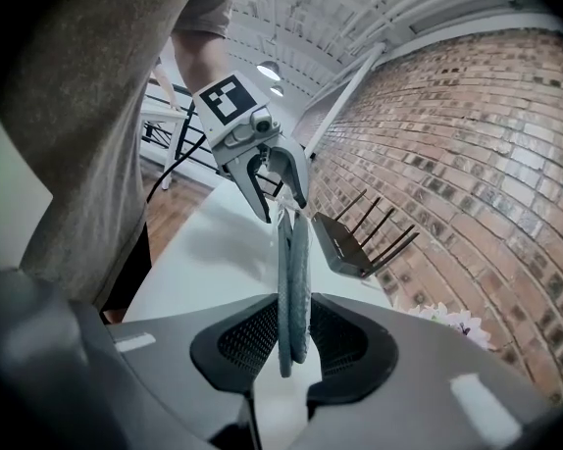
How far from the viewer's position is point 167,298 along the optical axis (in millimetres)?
156

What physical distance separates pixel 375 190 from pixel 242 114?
0.689 meters

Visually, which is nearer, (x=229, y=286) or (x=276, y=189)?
(x=229, y=286)

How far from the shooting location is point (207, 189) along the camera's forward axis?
5.467 feet

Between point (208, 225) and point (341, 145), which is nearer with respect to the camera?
point (208, 225)

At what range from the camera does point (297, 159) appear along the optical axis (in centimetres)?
19.4

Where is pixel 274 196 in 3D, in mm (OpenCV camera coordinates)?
(-100, -378, 1937)

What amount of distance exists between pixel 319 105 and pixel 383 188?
353.6cm

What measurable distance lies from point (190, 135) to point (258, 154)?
251.1 centimetres

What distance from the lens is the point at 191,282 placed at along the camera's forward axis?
0.626 feet

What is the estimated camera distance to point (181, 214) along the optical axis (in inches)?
47.40

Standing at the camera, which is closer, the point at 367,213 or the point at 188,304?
the point at 188,304

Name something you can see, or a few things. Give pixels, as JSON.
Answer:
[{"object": "flat grey footwear", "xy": [294, 268]}]

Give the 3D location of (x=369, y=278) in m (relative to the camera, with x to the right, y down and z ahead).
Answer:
(0.292, 0.185, 0.431)

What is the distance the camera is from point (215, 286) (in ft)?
0.672

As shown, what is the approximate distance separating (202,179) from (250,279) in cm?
182.1

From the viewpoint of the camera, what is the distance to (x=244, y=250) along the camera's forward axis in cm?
29.0

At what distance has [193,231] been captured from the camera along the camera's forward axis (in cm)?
26.0
